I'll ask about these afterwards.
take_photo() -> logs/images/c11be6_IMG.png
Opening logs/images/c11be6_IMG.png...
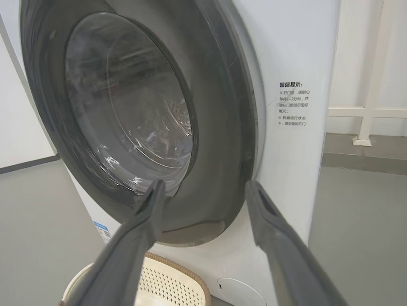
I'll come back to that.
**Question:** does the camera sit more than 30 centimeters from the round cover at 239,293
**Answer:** Yes

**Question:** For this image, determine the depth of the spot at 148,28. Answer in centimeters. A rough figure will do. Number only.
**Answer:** 22

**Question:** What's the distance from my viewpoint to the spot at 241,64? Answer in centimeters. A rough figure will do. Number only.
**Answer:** 18

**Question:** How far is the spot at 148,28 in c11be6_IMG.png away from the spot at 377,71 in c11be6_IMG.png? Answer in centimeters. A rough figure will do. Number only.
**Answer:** 82

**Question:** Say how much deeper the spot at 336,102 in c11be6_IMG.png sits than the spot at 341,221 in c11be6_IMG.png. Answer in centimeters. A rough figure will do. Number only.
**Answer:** 18

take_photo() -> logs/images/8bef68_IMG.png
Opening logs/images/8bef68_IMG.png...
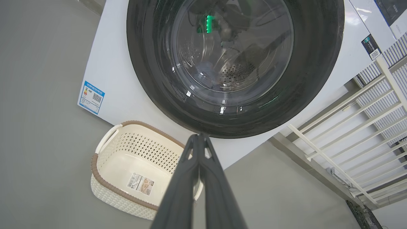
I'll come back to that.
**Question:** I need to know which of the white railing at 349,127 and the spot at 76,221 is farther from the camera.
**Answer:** white railing at 349,127

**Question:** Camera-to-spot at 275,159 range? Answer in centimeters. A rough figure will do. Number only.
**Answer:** 121

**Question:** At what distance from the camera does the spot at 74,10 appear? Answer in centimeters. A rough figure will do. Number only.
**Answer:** 81

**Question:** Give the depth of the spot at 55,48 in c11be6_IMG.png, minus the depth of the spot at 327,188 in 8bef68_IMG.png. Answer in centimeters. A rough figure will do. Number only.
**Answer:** -115

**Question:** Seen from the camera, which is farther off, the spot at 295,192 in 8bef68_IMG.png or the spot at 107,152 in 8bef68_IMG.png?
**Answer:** spot at 295,192 in 8bef68_IMG.png

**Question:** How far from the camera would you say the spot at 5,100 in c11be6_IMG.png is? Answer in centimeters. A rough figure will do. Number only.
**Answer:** 120

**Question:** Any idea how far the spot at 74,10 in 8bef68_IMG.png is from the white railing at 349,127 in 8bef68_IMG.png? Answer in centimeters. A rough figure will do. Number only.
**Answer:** 212

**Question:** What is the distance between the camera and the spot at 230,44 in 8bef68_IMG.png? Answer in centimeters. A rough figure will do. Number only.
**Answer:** 37

